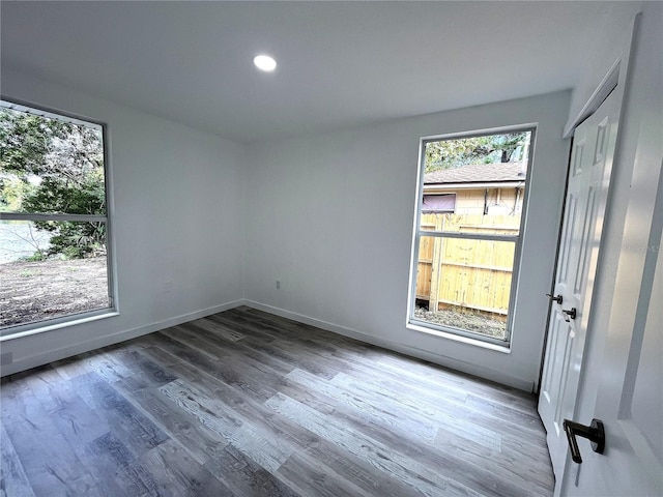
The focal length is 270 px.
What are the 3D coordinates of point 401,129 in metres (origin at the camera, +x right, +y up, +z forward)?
(0.71, 1.20, 2.73)

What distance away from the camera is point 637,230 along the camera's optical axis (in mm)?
594

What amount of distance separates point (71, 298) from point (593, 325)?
392cm

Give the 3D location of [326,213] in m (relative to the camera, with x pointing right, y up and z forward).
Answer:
(-0.06, 0.42, 3.29)

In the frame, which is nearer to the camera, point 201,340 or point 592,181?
point 592,181

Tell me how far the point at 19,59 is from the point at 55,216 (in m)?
1.20

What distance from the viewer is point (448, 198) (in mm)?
2648

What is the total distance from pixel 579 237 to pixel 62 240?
400 centimetres

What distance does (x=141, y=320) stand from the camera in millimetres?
3020

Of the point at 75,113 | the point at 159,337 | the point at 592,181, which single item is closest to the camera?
the point at 592,181

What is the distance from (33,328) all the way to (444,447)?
11.4ft

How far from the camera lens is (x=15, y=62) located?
1980 mm

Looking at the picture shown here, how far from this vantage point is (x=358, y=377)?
2398 millimetres

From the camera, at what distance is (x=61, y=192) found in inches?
97.0

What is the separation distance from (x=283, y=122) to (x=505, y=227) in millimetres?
2465

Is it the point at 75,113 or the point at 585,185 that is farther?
the point at 75,113

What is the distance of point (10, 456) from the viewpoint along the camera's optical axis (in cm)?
150

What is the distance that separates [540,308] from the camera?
7.27 feet

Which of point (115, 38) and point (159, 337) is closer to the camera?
point (115, 38)

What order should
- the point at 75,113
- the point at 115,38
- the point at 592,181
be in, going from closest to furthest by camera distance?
1. the point at 592,181
2. the point at 115,38
3. the point at 75,113

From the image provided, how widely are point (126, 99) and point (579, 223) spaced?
3715 mm

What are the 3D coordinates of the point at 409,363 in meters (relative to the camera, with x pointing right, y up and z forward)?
(0.77, -1.14, 2.65)

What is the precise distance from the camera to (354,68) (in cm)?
187
